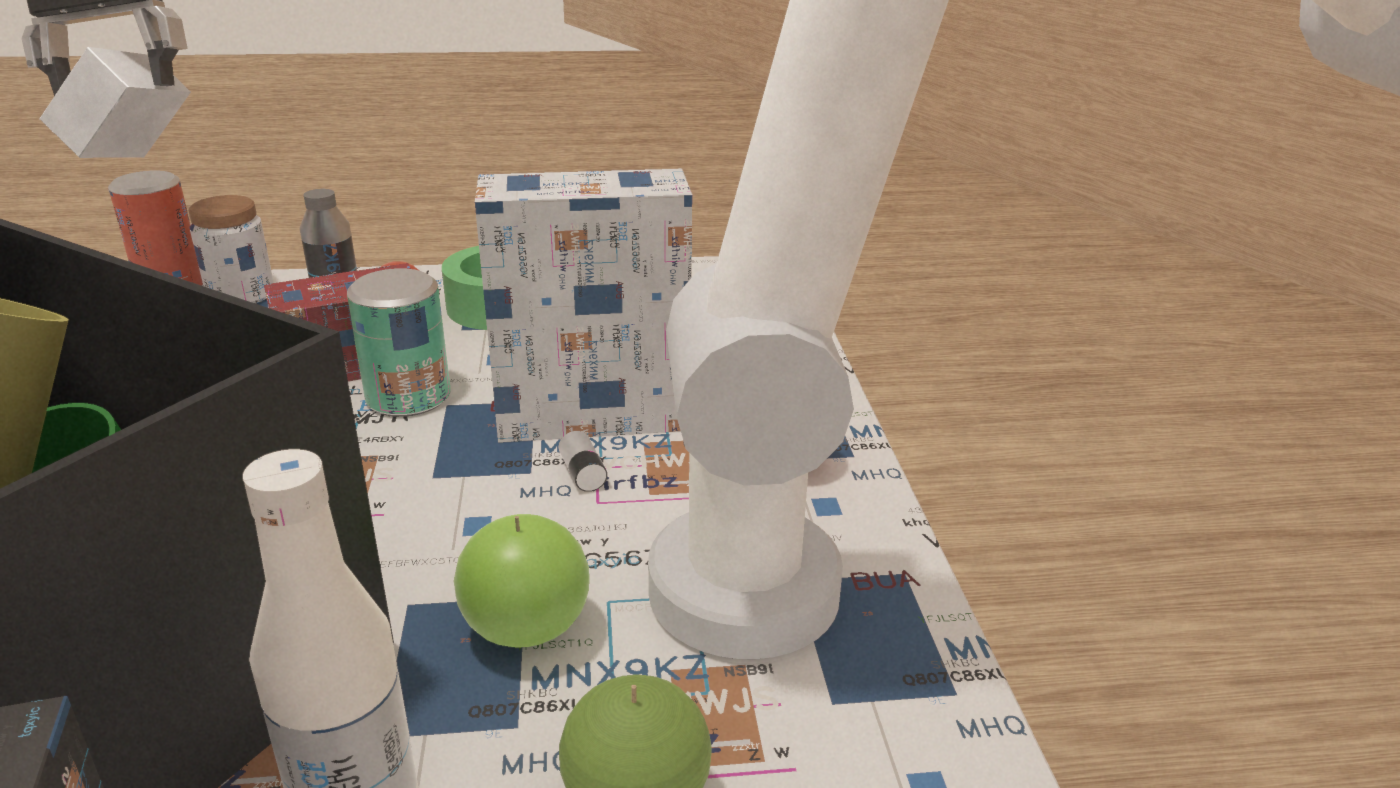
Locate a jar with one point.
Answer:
[230, 246]

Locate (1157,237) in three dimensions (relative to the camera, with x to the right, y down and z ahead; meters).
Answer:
(1.298, -0.444, 2.970)

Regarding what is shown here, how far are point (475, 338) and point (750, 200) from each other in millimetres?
545

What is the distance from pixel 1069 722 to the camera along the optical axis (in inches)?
55.37

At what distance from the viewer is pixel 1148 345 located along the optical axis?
2381 mm

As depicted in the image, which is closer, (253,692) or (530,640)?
(253,692)

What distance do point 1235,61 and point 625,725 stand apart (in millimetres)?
2767

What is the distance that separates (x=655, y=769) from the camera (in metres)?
0.508

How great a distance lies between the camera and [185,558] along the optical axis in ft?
1.666

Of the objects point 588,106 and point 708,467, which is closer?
point 708,467

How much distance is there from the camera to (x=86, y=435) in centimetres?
59.5

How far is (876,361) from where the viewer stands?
2296mm

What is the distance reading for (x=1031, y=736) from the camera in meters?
0.605

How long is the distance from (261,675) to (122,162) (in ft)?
11.653

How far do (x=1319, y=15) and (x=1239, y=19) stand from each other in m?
2.434

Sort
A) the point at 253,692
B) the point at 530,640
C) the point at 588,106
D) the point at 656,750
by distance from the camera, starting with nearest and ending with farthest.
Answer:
the point at 656,750 → the point at 253,692 → the point at 530,640 → the point at 588,106

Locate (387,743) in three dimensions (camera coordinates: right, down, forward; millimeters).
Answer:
(-144, 161, 481)

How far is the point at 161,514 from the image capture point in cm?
48.9
